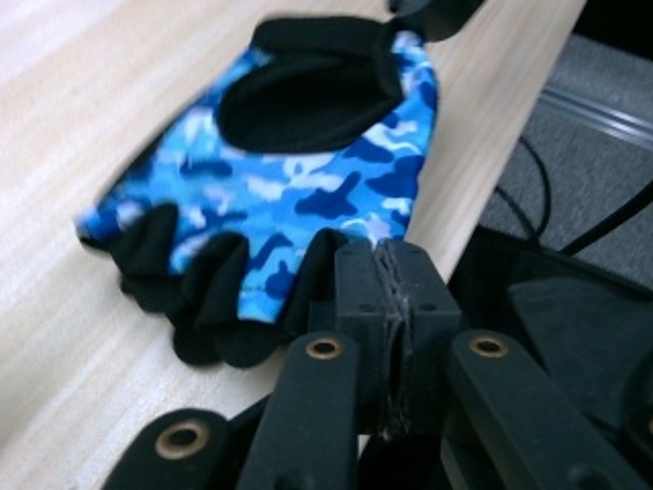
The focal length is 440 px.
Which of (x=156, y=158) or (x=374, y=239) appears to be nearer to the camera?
(x=374, y=239)

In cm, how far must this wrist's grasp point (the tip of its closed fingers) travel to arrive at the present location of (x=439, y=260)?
4.1

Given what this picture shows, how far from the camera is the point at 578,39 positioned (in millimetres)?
1209

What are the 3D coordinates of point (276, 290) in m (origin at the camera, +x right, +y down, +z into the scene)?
(-0.010, 0.010, 0.093)

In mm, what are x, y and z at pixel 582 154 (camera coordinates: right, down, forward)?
(596, -211, 1003)

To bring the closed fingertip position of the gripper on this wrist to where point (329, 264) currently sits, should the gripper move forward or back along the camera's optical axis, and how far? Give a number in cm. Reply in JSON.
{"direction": "back", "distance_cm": 2.2}

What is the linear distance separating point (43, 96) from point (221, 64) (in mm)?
71

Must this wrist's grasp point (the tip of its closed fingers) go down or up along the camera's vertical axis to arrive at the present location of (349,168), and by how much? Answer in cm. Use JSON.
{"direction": "up", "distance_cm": 2.8}

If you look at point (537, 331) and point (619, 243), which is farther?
point (619, 243)

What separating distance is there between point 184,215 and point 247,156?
0.078ft

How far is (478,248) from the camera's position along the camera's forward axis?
25.7 cm

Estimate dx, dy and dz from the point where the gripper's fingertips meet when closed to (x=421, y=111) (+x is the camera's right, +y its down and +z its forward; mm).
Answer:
(12, -44, 7)

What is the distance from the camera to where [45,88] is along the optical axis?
0.18 m

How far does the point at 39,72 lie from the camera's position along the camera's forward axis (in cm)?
18.7

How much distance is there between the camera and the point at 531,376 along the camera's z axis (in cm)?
6.2

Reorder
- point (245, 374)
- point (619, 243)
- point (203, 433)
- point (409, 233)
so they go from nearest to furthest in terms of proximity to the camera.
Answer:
point (203, 433) < point (245, 374) < point (409, 233) < point (619, 243)

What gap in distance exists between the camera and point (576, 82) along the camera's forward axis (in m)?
1.12

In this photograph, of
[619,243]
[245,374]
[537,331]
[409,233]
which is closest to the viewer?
[245,374]

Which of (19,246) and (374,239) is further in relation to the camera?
(19,246)

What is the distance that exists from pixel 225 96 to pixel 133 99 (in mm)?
66

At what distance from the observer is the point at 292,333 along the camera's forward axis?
89 millimetres

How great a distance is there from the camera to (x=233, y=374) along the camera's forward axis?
0.415ft

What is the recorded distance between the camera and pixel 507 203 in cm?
92.5

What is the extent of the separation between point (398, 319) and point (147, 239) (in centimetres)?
7.6

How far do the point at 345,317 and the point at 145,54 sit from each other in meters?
0.17

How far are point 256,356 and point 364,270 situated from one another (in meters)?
0.04

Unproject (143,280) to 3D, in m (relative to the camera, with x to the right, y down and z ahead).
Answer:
(-0.048, 0.010, 0.119)
